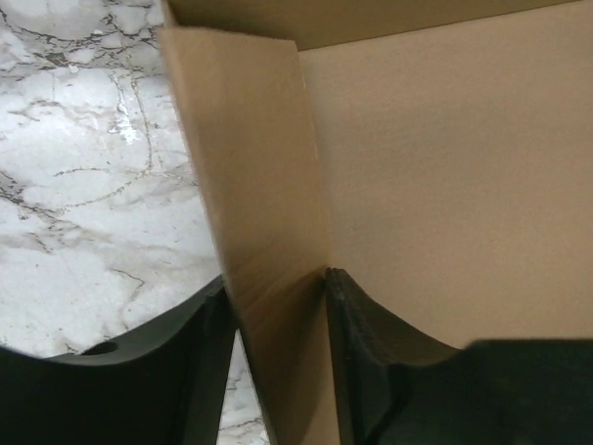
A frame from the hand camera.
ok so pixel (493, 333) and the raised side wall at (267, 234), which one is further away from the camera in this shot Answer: pixel (493, 333)
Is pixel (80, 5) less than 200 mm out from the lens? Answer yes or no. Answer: Yes.
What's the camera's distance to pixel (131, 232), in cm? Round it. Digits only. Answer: 17
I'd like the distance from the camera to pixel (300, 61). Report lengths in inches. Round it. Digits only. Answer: 6
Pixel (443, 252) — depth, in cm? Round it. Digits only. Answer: 18
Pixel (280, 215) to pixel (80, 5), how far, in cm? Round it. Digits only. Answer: 12
